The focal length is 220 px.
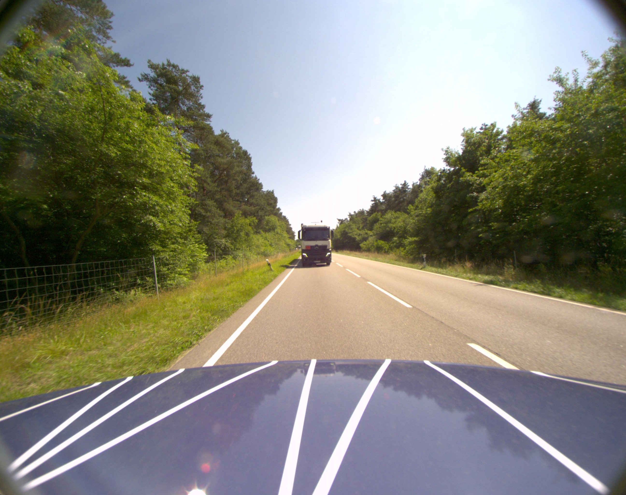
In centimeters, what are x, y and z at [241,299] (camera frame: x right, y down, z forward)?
(-233, 158, 705)

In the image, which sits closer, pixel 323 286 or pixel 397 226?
pixel 323 286

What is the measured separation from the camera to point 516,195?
568 inches

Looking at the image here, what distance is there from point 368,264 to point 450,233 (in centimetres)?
881

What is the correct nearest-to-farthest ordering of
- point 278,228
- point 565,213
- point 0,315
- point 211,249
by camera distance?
1. point 0,315
2. point 565,213
3. point 211,249
4. point 278,228

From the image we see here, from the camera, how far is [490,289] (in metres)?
7.83

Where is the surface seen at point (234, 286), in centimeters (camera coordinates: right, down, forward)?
(-359, 164, 995)

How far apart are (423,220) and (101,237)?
83.0 ft

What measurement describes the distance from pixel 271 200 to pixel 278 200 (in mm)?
3177

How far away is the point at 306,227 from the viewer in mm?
18041

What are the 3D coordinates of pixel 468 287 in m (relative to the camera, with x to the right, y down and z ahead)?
(5.82, 1.43, 8.29)

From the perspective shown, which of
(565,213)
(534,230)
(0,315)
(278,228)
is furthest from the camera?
(278,228)

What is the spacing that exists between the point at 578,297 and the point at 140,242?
54.2ft

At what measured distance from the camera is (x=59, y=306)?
327 inches

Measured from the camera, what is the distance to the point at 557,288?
25.3 ft

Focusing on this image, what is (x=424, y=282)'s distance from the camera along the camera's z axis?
9530 mm

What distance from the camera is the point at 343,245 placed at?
257ft

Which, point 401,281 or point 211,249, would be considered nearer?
point 401,281

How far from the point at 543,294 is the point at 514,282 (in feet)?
10.7

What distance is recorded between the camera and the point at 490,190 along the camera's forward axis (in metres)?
14.7

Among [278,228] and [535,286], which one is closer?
[535,286]

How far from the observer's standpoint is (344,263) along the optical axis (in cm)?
2106

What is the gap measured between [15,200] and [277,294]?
7070mm
